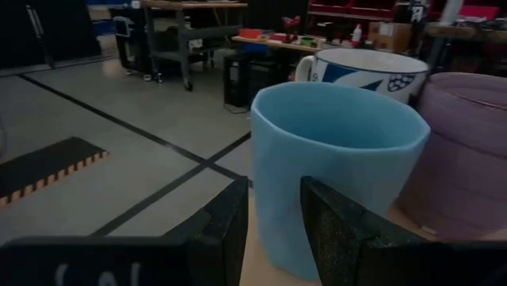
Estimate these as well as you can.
1. Quick sanity check: is the lilac mug at column 467, row 159 closer than 25 centimeters to the end effector tips?
yes
